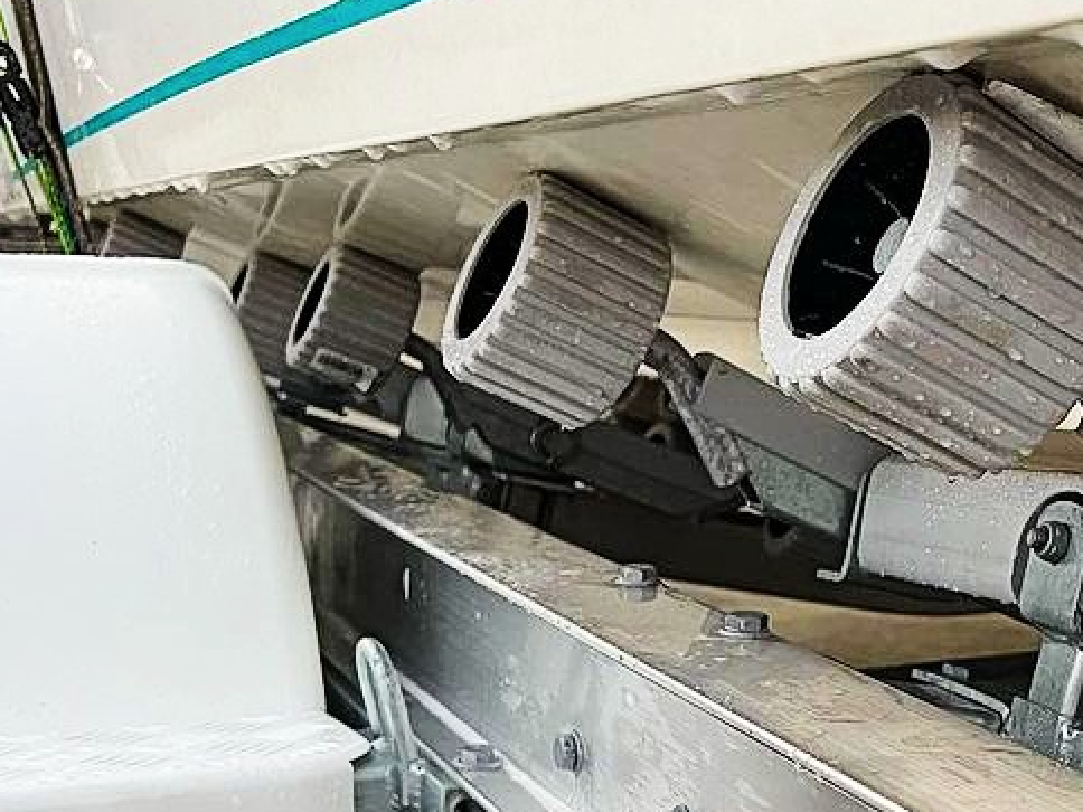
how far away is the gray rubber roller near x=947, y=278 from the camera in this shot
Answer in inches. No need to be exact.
41
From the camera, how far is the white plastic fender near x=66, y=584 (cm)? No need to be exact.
138
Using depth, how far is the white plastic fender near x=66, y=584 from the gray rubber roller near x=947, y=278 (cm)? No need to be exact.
53
